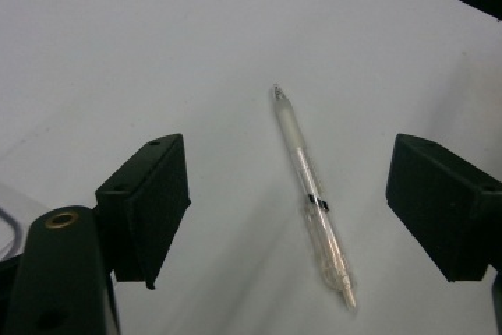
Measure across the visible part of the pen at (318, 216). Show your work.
Actual size: about 13.9 cm
Edge pixels: (282, 91), (340, 292)
Apparent size = sqrt((340 - 282)^2 + (292 - 91)^2) = 209 px
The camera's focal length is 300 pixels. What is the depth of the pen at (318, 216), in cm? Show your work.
Depth = focal length * actual size / apparent size = 300 * 13.9 / 209 = 20.0 cm
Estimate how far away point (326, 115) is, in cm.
21.8
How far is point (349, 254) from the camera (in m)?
0.178
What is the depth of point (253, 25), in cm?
24.8
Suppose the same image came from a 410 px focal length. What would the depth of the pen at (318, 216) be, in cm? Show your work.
Depth = focal length * actual size / apparent size = 410 * 13.9 / 209 = 27.3 cm
